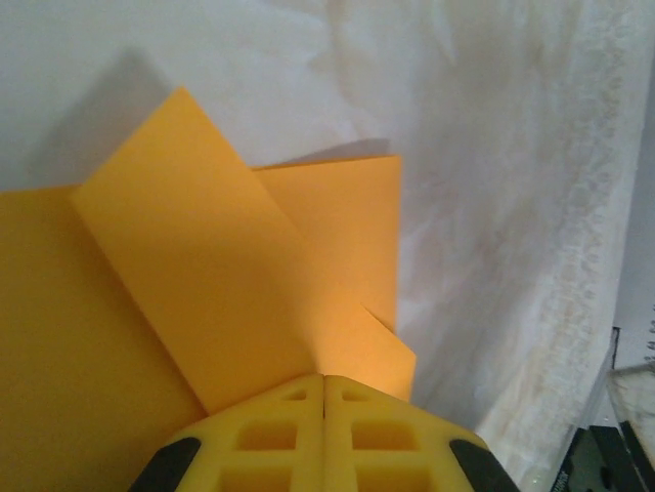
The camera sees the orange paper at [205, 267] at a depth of 6.6 centimetres.
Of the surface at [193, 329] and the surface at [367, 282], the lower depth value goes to the surface at [193, 329].
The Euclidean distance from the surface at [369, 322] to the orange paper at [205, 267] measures 4.9 centimetres.
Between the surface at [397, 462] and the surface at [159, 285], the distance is 4.4 centimetres.
